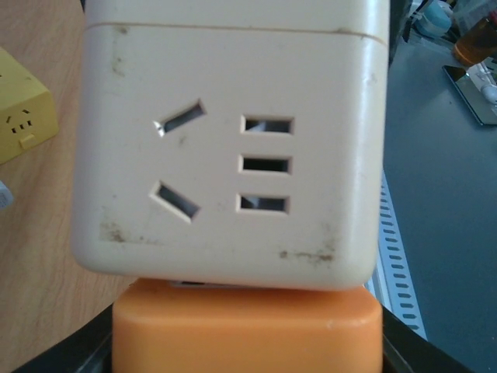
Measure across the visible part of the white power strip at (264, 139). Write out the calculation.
Real span ≈ 5.3 cm
Opposite edges: (79, 129), (382, 146)
Apparent span = √((382 − 79)² + (146 − 129)²) = 303 px
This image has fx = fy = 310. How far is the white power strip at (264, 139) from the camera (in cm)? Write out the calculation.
Depth = focal length × real span ÷ apparent span = 310 × 5.3 ÷ 303 = 5.4 cm
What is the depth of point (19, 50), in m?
0.312
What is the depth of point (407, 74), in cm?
60.2
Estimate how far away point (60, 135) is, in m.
0.286
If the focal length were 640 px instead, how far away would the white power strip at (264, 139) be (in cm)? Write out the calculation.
Depth = focal length × real span ÷ apparent span = 640 × 5.3 ÷ 303 = 11.2 cm
